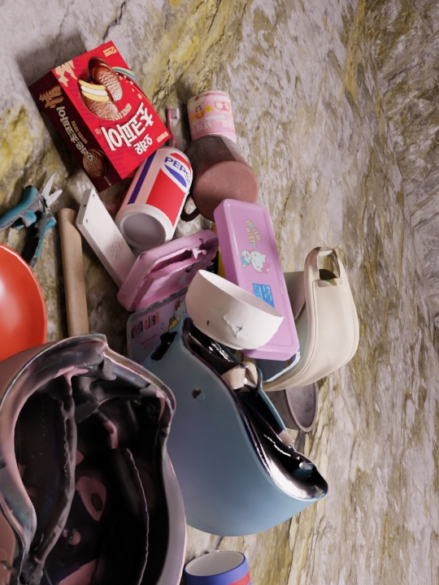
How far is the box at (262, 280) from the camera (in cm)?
92.0
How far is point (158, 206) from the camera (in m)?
0.878
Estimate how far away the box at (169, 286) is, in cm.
91.0
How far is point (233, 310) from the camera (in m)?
0.759
